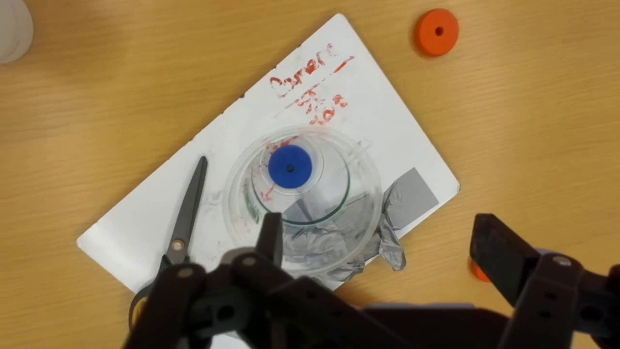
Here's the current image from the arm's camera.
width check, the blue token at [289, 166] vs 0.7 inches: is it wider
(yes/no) Yes.
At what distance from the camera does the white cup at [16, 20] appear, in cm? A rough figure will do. 25 centimeters.
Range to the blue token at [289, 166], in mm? 305 millimeters.
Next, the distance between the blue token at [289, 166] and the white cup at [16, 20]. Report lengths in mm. 219 millimeters.
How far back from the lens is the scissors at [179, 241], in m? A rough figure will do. 0.31 meters.
